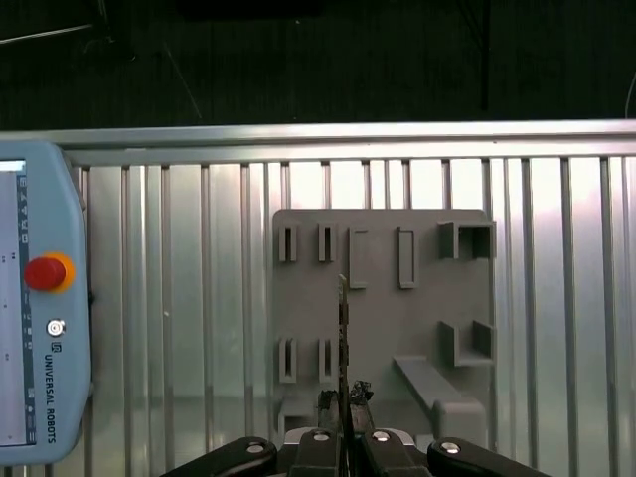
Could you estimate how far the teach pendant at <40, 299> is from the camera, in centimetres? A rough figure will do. Approx. 35 cm
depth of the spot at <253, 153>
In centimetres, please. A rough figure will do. Approx. 39 cm
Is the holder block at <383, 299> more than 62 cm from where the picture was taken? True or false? False
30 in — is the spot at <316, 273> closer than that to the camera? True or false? True
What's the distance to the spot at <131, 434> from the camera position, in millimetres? Approx. 383 mm
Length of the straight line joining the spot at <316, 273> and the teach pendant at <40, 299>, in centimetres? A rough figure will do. Approx. 25 cm
